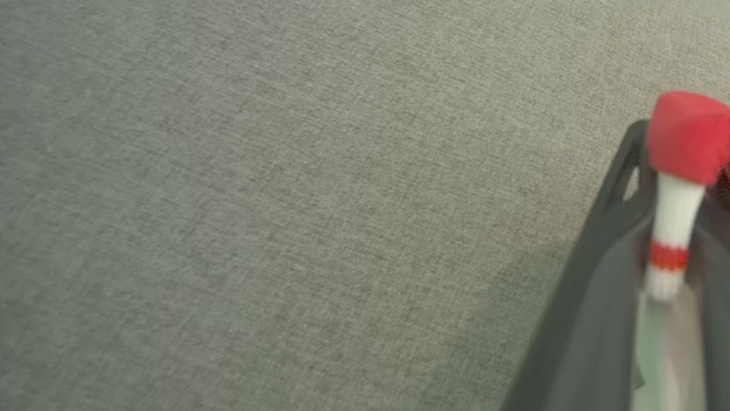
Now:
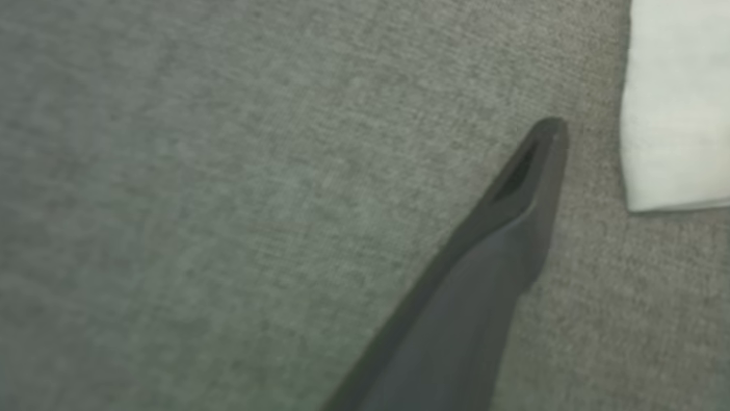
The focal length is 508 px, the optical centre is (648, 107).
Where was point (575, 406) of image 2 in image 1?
out of view
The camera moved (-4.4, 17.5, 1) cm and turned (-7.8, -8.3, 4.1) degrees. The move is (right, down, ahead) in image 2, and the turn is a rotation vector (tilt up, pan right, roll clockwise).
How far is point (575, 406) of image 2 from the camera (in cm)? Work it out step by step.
Same point in image 1: out of view, so can't triangulate
Depth by eye ≈ 8.3 cm
